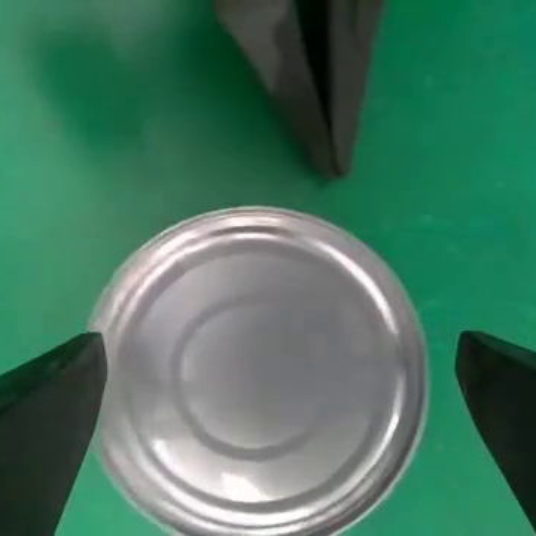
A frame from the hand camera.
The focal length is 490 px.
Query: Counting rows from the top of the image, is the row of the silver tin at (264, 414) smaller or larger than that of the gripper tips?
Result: larger
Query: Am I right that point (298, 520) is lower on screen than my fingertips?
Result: yes
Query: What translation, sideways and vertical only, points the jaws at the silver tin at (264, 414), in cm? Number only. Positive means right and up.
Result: (+0, -3)
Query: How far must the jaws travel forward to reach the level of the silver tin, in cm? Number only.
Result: 1
